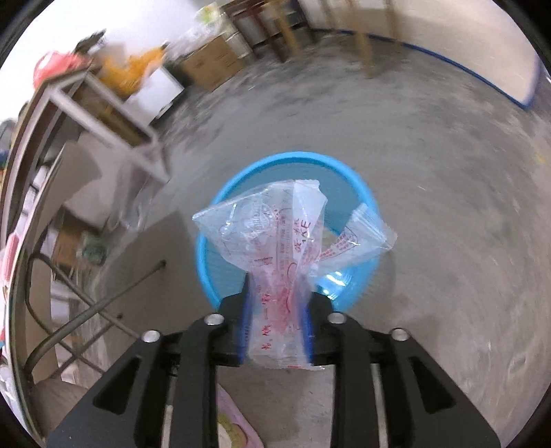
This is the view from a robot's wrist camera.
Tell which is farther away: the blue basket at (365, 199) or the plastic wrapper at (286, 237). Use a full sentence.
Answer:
Of the two, the blue basket at (365, 199) and the plastic wrapper at (286, 237), the farther is the blue basket.
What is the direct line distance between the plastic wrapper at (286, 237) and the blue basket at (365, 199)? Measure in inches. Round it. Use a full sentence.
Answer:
A straight line from the plastic wrapper at (286, 237) to the blue basket at (365, 199) would be 6 inches long.
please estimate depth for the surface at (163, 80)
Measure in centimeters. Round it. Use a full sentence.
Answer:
The distance from the camera to the surface at (163, 80) is 103 centimeters.
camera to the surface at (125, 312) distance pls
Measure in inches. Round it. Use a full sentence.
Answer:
The surface at (125, 312) sits 26 inches from the camera.
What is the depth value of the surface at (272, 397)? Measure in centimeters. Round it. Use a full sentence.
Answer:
The surface at (272, 397) is at a depth of 36 centimeters.
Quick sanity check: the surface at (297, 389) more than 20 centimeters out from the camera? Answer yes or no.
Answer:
yes
